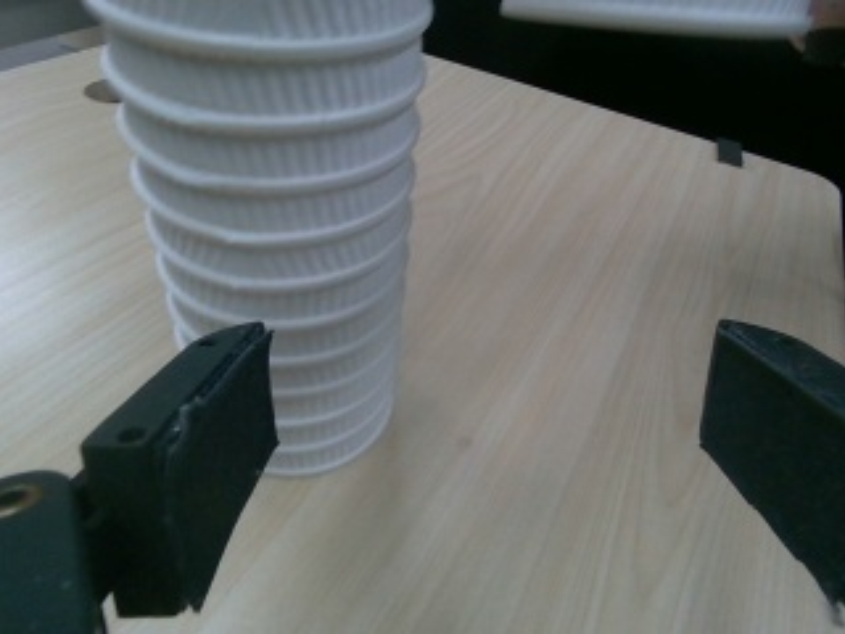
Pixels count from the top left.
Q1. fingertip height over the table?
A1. To bring its tips level with the table, the hand must descend 11.2 cm.

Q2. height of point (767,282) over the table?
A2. Relative to the table, the height of point (767,282) is 0.0 cm.

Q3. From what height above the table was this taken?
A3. The lens's height over the table is 19.2 cm.

